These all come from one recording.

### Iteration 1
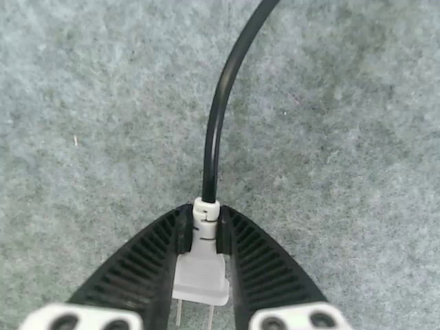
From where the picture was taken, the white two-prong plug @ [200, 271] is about 0.124 m away.

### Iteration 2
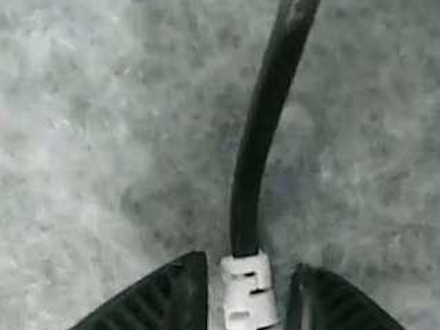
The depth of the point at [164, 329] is 0.104 m.
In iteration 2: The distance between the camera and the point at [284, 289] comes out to 0.120 m.
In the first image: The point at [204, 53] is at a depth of 0.121 m.

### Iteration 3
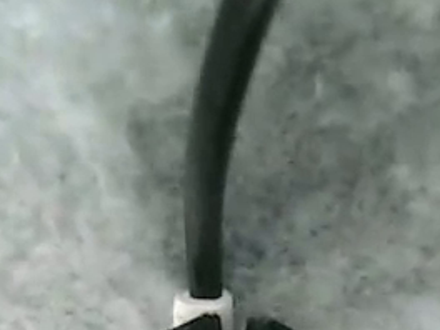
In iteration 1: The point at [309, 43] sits 0.125 m from the camera.
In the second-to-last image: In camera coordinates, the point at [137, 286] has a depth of 0.111 m.

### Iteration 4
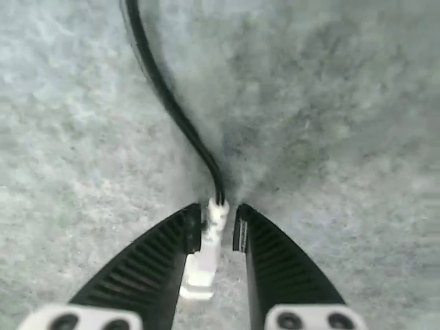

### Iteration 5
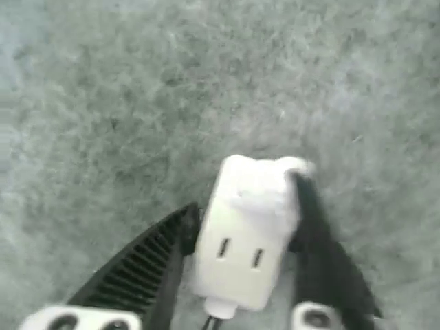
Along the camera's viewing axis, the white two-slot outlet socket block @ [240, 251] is 0.111 m out.
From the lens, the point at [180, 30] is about 0.117 m away.
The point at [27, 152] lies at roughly 0.125 m from the camera.
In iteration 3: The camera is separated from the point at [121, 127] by 0.109 m.
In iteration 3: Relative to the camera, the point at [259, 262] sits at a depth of 0.117 m.
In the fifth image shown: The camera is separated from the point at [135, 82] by 0.120 m.
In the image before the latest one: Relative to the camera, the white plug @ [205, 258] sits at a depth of 0.138 m.
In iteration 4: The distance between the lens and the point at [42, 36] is 0.083 m.
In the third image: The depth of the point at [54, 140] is 0.110 m.
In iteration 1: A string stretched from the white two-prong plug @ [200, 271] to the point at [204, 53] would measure 0.086 m.
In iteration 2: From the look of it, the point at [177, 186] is 0.120 m from the camera.
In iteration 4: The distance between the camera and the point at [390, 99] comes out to 0.093 m.
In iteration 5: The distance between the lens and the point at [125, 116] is 0.122 m.
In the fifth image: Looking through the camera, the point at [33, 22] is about 0.118 m away.
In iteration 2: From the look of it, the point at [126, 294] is 0.109 m from the camera.
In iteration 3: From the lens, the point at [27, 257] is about 0.120 m away.
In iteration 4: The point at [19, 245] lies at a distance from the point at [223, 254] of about 0.091 m.
